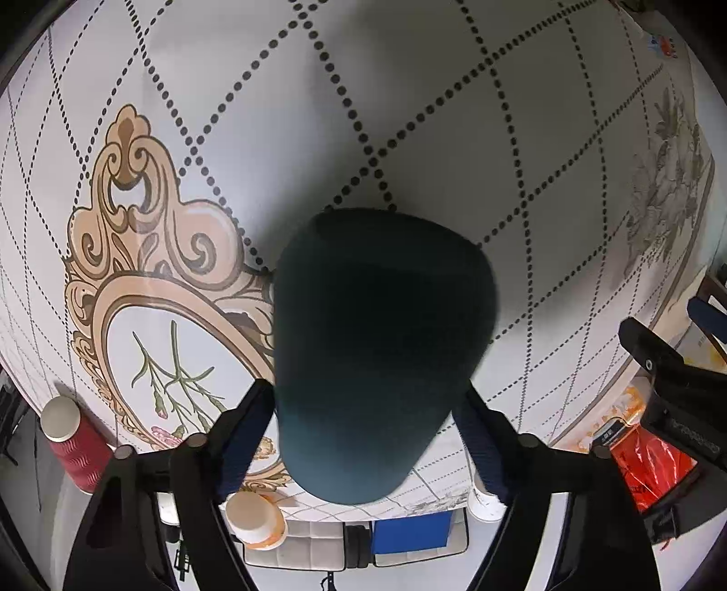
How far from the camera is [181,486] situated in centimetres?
5.2

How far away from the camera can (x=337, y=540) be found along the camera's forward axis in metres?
0.711

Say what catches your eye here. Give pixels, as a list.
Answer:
- dark teal cup (376, 345)
- patterned table (409, 113)

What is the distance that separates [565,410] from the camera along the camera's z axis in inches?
8.89

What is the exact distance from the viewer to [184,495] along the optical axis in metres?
0.050

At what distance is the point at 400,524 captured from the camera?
0.710 m

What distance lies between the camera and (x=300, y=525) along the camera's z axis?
73.9 centimetres

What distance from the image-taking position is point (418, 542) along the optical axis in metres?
0.666

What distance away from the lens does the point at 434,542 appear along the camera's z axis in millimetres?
659
